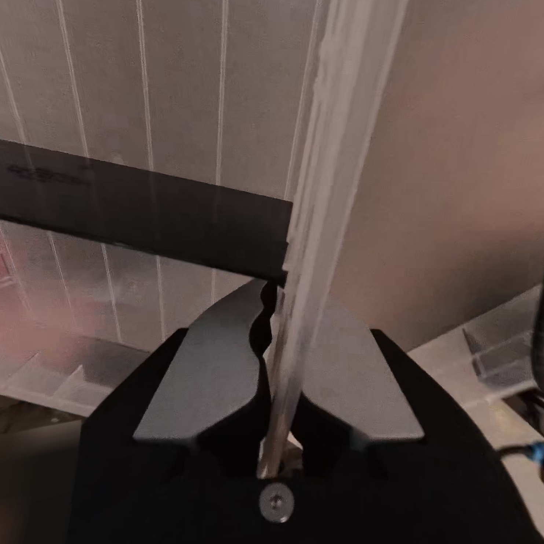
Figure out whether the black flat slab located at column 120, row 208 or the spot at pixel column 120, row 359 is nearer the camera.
From the camera's viewpoint, the closer of the spot at pixel column 120, row 359 and the black flat slab located at column 120, row 208 is the black flat slab located at column 120, row 208.
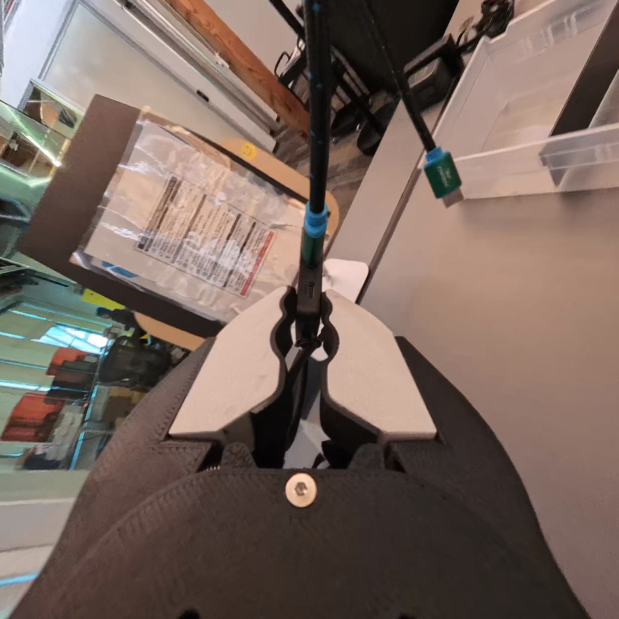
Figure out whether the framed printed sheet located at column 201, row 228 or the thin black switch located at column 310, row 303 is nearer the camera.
From the camera's viewpoint, the closer of the thin black switch located at column 310, row 303 and the framed printed sheet located at column 201, row 228 is the thin black switch.
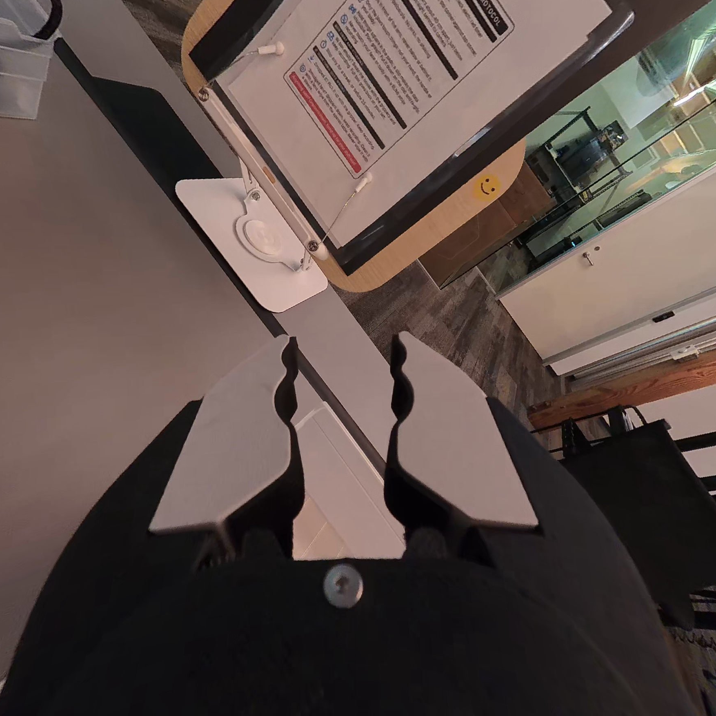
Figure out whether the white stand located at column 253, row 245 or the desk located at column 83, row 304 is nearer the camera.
From the camera's viewpoint, the closer of the desk located at column 83, row 304 and the white stand located at column 253, row 245 is the desk.
